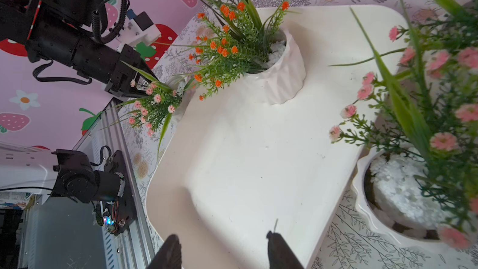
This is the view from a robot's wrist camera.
- What is the up/down distance the TCP must travel in the tool frame to align with the white ribbed pot @ (275, 84)? Measure in cm. Use a full sentence.
- For the arm to point straight at the white ribbed pot @ (275, 84), its up/down shift in the gripper's own frame is 1.4 centimetres up.
- What distance along the pointing axis separates the jaws from the white ribbed pot @ (275, 84)? Measure in cm. Use a full sentence.
- Along where the gripper points, the separation between its tips and the white ribbed pot @ (275, 84) is 23.0 centimetres.
- How far is the white ribbed pot @ (275, 84) laterally from where the fingertips are? Measure in cm. Use a full sentence.
- Measured sideways from the fingers, the position of the white ribbed pot @ (275, 84) is 7.4 centimetres to the right.
